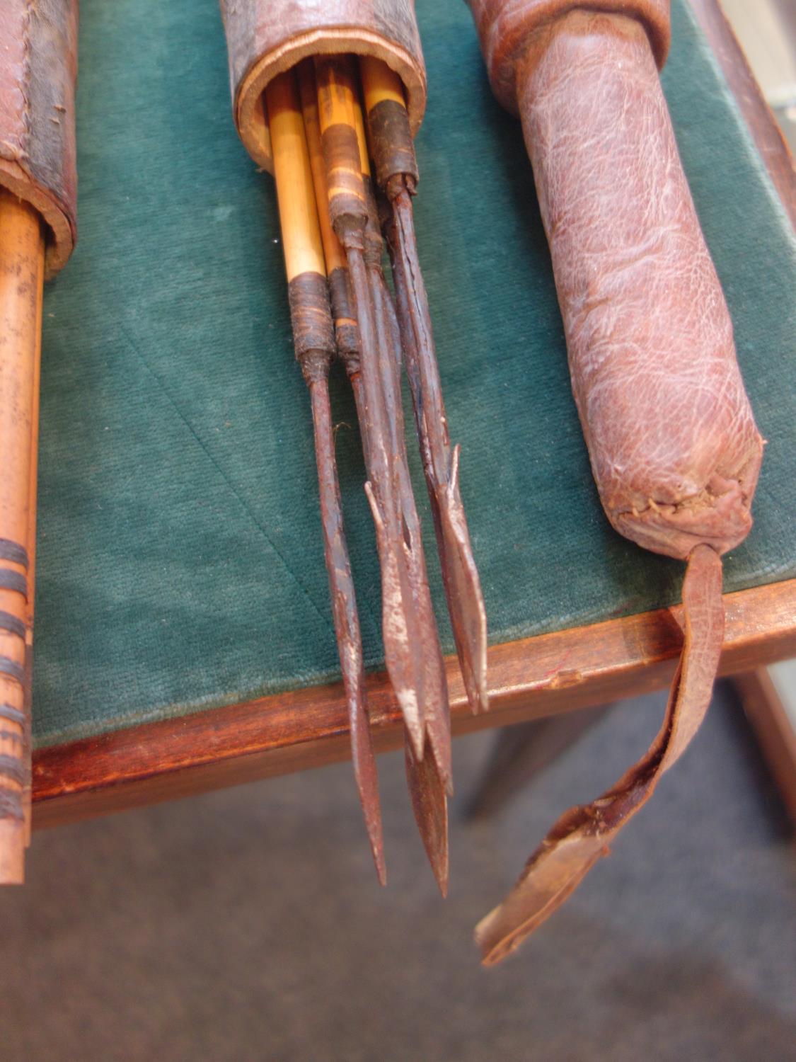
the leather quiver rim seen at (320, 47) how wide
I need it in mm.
59
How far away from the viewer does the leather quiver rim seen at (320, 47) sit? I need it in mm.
415
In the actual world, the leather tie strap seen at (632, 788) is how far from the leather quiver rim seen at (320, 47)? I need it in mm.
235
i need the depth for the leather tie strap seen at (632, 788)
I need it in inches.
15.8
